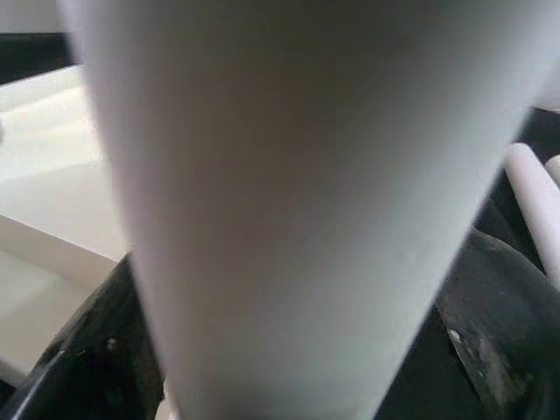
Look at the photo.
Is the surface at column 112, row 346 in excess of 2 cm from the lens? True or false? True.
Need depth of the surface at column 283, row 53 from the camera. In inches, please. The depth is 1.8 in.
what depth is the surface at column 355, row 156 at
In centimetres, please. Roughly 4.9 cm.
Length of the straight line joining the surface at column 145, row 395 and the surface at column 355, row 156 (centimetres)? Somewhere around 5.9 cm.
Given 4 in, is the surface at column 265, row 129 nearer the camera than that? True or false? True.
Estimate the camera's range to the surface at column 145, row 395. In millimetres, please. I'd say 66 mm.
